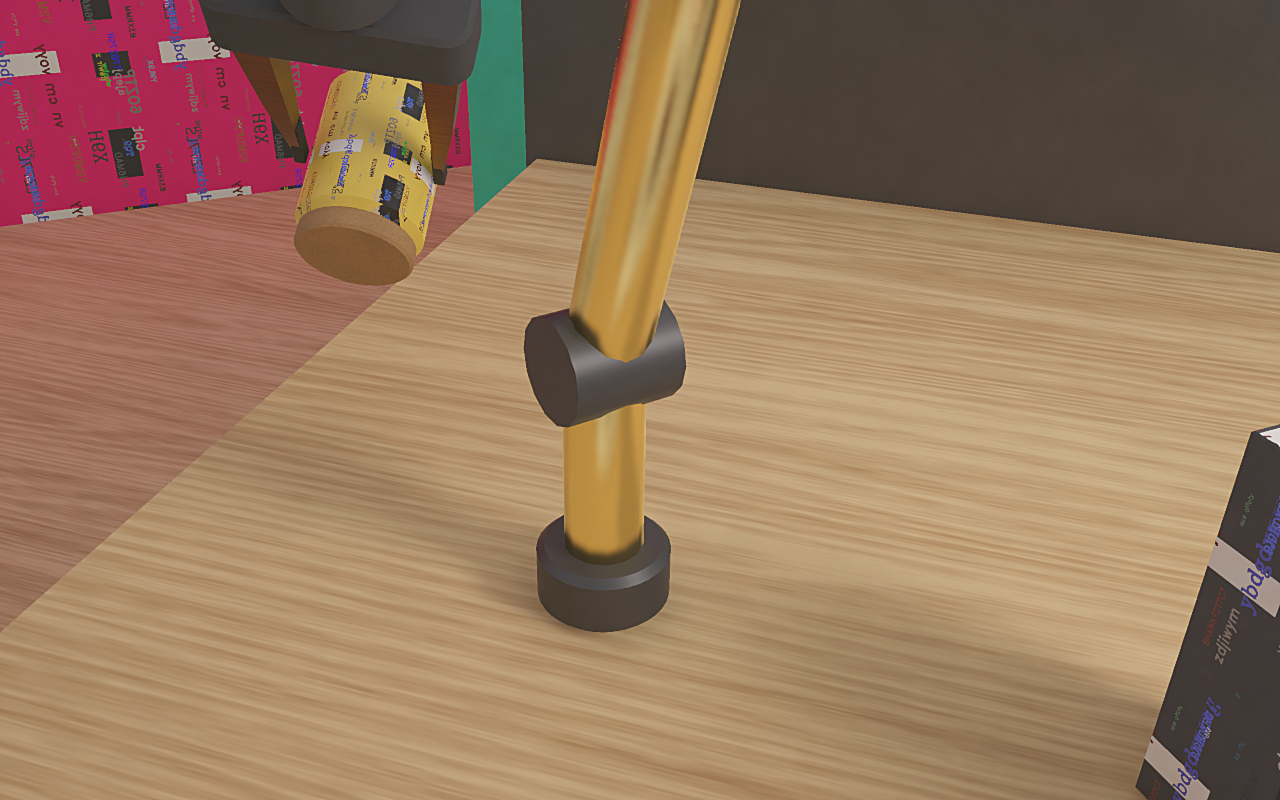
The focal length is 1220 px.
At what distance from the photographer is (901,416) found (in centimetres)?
80.8

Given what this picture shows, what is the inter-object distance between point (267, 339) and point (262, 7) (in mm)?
1832

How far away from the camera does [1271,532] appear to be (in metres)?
0.444

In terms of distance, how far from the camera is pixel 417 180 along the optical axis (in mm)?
776

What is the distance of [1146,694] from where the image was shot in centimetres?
59.1

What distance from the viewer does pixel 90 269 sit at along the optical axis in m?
2.637

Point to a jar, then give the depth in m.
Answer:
(367, 181), 0.754 m

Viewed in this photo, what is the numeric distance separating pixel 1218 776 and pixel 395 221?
539 millimetres

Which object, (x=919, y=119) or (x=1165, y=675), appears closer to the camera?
(x=1165, y=675)

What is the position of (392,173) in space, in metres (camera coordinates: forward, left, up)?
(0.763, 0.155, 0.142)

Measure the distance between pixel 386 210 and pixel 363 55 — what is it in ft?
0.417

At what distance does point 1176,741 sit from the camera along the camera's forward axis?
20.07 inches

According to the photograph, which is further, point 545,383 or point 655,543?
point 655,543

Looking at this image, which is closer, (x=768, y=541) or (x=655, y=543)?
(x=655, y=543)

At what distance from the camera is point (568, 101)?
3.862ft

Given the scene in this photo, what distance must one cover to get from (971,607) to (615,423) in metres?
0.223

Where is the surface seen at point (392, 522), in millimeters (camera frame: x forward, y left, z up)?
(699, 142, -70)

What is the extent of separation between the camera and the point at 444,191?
3061 millimetres
